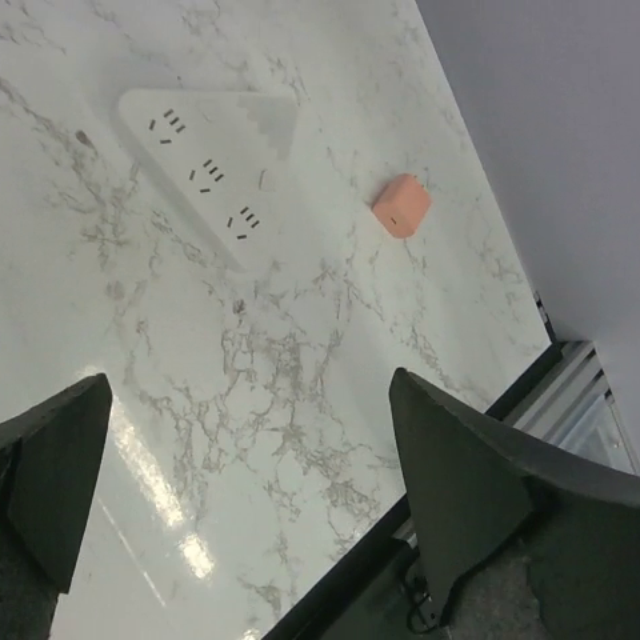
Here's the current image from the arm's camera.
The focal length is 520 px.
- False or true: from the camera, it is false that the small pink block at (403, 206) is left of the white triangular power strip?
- True
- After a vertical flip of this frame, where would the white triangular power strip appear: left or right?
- Left
